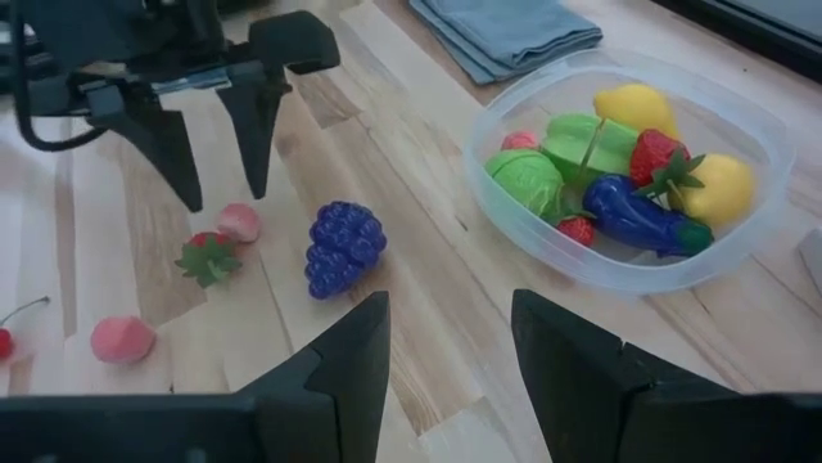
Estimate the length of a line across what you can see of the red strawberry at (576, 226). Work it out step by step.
True size ≈ 2.0 cm
Edges: (564, 220), (594, 236)
Size in pixels = √((594 - 564)² + (236 - 220)²) = 34 px
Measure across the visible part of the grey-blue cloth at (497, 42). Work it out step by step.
True size ≈ 15.0 cm
Edges: (441, 42), (597, 42)
Size in pixels = 597 - 441 = 156 px
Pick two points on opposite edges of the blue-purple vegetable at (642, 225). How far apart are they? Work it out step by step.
True size ≈ 2.8 cm
Edges: (631, 245), (657, 203)
Size in pixels = √((657 - 631)² + (245 - 203)²) = 49 px
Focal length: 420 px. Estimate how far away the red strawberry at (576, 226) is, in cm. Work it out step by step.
Depth = focal length × true size / size in pixels = 420 × 2.0 / 34 = 24.7 cm
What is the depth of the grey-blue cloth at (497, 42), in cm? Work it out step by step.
Depth = focal length × true size / size in pixels = 420 × 15.0 / 156 = 40.4 cm
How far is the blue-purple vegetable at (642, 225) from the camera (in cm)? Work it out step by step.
Depth = focal length × true size / size in pixels = 420 × 2.8 / 49 = 24.0 cm
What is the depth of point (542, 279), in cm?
26.6
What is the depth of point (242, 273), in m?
0.298
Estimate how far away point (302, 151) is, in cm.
36.3
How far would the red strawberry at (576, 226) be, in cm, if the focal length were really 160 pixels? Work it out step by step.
Depth = focal length × true size / size in pixels = 160 × 2.0 / 34 = 9.4 cm
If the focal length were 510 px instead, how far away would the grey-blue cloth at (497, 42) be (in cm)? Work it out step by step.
Depth = focal length × true size / size in pixels = 510 × 15.0 / 156 = 49.0 cm
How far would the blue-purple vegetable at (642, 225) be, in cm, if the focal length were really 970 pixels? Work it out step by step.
Depth = focal length × true size / size in pixels = 970 × 2.8 / 49 = 55.4 cm
